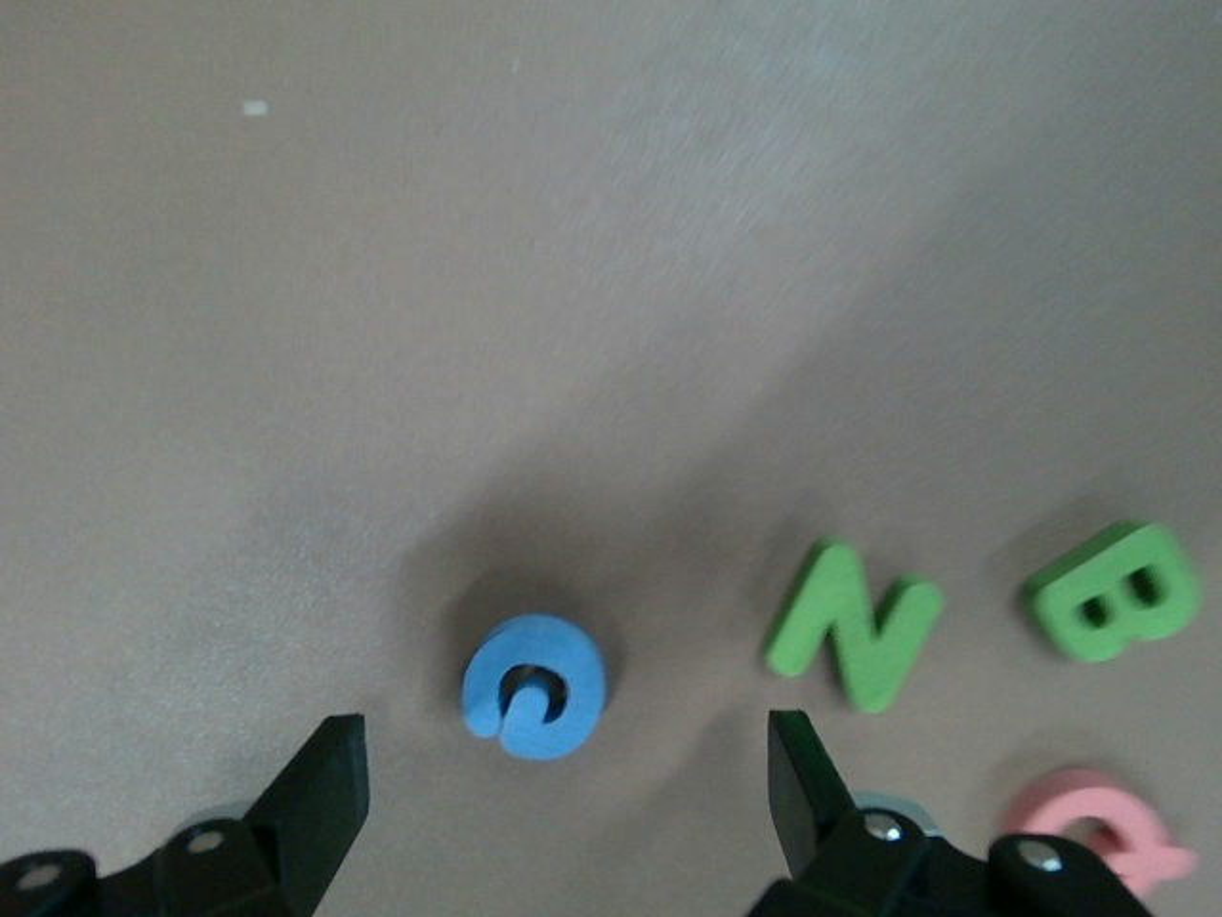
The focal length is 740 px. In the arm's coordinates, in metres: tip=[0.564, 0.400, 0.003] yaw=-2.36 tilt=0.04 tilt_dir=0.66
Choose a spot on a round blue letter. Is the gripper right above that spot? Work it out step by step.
Round blue letter: pixel (535, 686)
Going straight down, the gripper lands at: (567, 724)
Gap right in the picture ≈ -0.007 m
Gap up in the picture ≈ 0.008 m
Picture right, in the arm's axes = (cos(yaw), sin(yaw)) = (cos(-2.36), sin(-2.36)) = (-0.710, -0.704)
Picture up, in the arm's axes = (-sin(yaw), cos(yaw)) = (0.704, -0.710)
Move = gap right × picture right + gap up × picture up = -0.007 × (-0.710, -0.704) + 0.008 × (0.704, -0.710) = (0.011, -0.001) m
Goal = tip + move = (0.564, 0.400) + (0.011, -0.001) = (0.575, 0.399) m
Length of the move = √(0.011² + (-0.001)²) = 0.011 m
Lined up (within 0.02 m)? 0.011 < 0.02, so yes
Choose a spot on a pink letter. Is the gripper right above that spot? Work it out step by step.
Pink letter: pixel (1089, 812)
Going straight down, the gripper lands at: (567, 724)
Gap right in the picture ≈ 0.120 m
Gap up in the picture ≈ -0.023 m
Picture right, in the arm's axes = (cos(yaw), sin(yaw)) = (cos(-2.36), sin(-2.36)) = (-0.710, -0.704)
Picture up, in the arm's axes = (-sin(yaw), cos(yaw)) = (0.704, -0.710)
Move = gap right × picture right + gap up × picture up = 0.120 × (-0.710, -0.704) + (-0.023) × (0.704, -0.710) = (-0.101, -0.068) m
Goal = tip + move = (0.564, 0.400) + (-0.101, -0.068) = (0.463, 0.332) m
Length of the move = √((-0.101)² + (-0.068)²) = 0.122 m
Lined up (within 0.02 m)? 0.122 ≥ 0.02, so no
